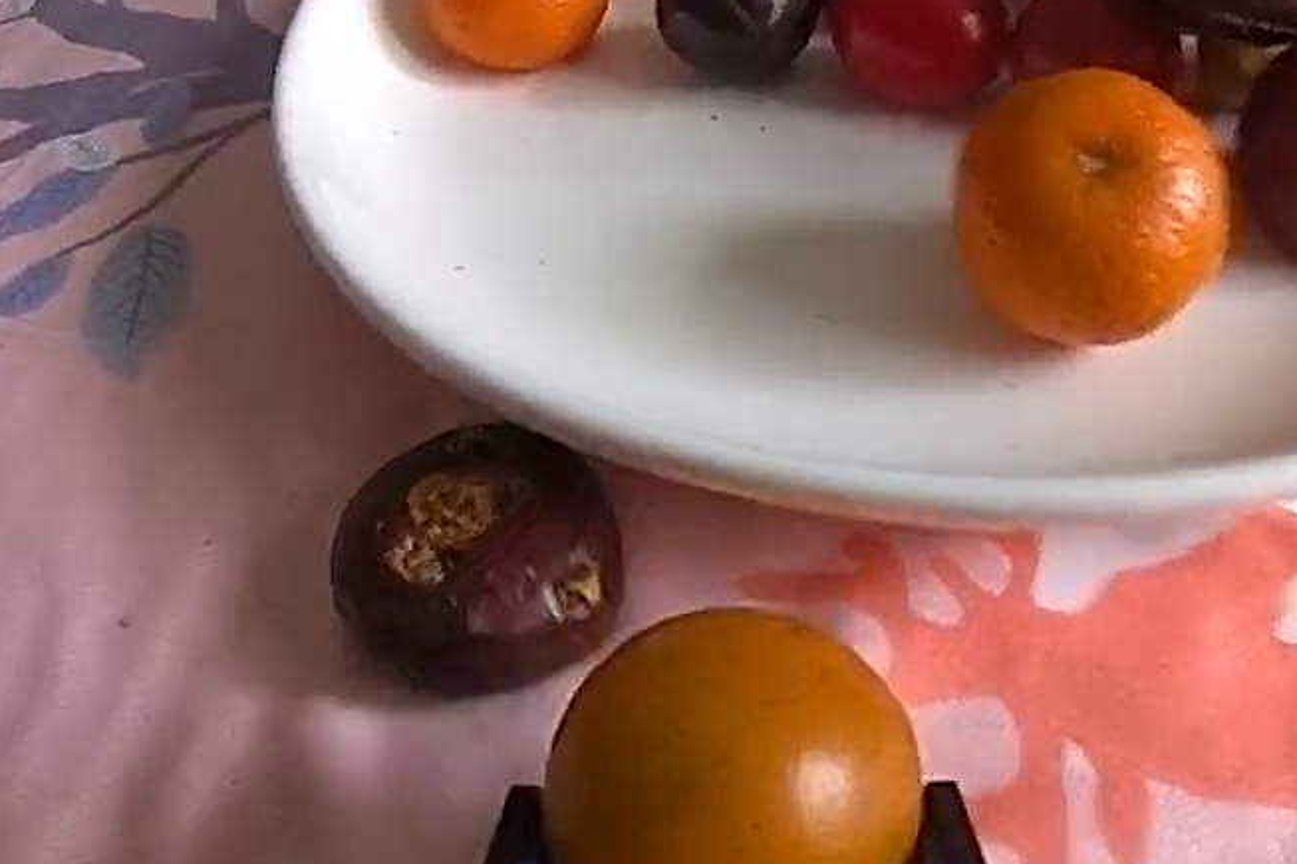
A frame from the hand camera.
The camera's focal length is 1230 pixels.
gripper opening for the small round brown fruit @ (477, 565): 4 cm
the white plate @ (686, 277) camera range: 20 cm
the small round brown fruit @ (477, 565) camera range: 15 cm
